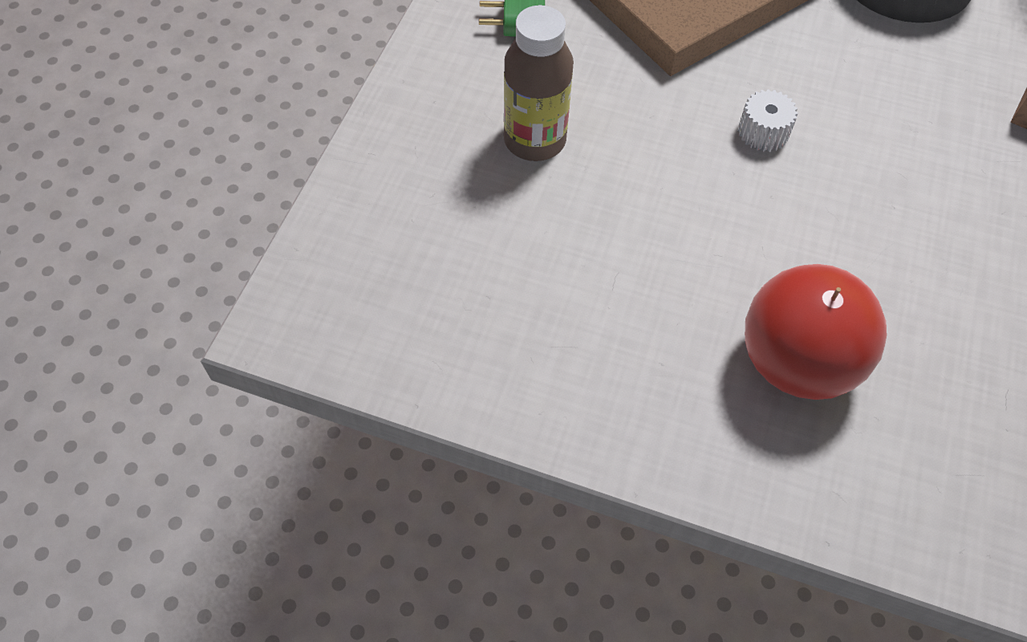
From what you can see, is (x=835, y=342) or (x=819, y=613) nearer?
(x=835, y=342)

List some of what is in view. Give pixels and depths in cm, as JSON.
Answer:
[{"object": "bottle", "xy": [537, 85], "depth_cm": 60.0}]

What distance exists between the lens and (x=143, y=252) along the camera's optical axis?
4.987ft

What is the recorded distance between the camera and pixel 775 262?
24.57 inches

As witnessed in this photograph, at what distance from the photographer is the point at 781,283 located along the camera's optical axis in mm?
543

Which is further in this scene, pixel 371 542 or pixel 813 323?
pixel 371 542

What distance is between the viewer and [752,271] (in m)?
0.621

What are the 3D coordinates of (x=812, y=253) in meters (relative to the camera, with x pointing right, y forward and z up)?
(0.195, 0.628, 0.044)

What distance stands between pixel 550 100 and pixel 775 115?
0.527 ft

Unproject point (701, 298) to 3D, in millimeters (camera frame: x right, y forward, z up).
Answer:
(119, 610, 14)

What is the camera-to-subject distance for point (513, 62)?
0.601 metres

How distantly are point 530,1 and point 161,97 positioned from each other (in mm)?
1162

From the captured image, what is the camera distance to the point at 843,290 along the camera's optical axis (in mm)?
530

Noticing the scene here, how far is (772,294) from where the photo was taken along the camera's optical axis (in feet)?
1.778

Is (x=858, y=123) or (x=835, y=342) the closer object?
(x=835, y=342)

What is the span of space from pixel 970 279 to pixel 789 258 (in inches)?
4.55

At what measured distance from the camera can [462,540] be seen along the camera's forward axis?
1.296m

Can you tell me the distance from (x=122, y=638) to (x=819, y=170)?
1037 mm
